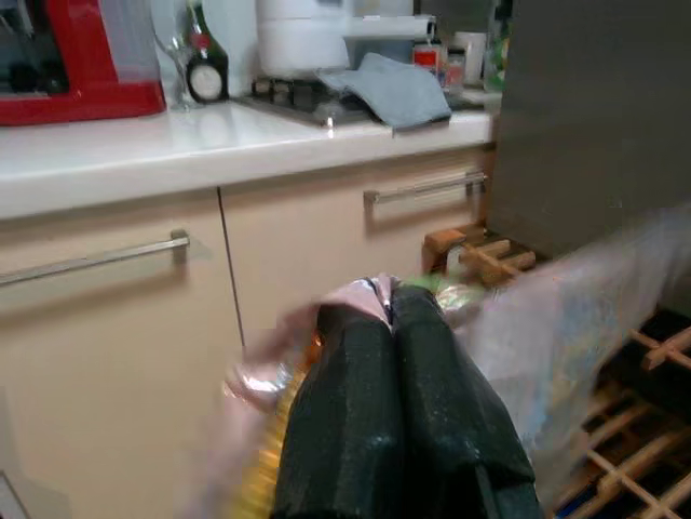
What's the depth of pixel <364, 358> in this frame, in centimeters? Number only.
7
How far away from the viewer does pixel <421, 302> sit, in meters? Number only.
0.09
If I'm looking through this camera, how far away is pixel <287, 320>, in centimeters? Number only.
12
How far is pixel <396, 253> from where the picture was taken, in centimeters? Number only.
58
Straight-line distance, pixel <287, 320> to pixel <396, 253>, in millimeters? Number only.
467
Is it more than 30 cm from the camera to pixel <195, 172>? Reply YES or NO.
YES.
